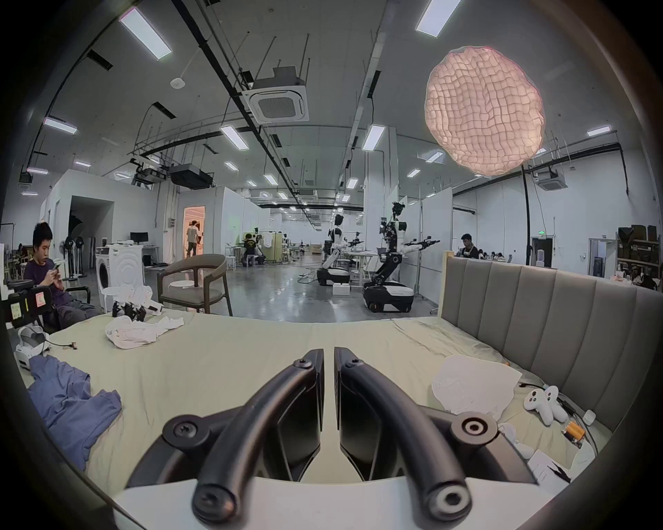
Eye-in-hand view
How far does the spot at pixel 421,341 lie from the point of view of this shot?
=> It's roughly 73.6 centimeters from the lens.
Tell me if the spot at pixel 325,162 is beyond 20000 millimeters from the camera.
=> no
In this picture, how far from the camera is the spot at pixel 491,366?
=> It's roughly 38.9 centimeters from the lens.
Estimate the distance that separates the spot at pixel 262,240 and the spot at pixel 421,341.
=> About 719.4 centimeters.
